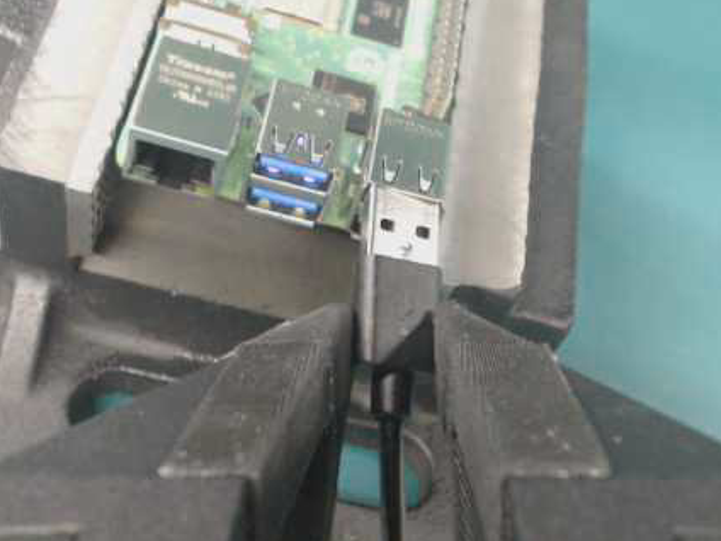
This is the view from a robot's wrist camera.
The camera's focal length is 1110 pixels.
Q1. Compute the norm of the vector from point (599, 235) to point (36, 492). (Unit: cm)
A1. 23.4 centimetres

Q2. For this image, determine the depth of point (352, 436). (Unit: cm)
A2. 23.6 centimetres

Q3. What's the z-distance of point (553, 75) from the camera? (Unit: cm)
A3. 24.6 centimetres

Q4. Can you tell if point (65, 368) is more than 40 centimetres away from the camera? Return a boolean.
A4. false

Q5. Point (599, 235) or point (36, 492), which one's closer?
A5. point (36, 492)

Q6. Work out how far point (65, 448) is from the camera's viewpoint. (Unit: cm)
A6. 9.3 centimetres

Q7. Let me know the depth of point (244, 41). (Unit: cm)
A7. 21.4 centimetres

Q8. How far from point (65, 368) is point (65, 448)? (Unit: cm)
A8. 13.5 centimetres

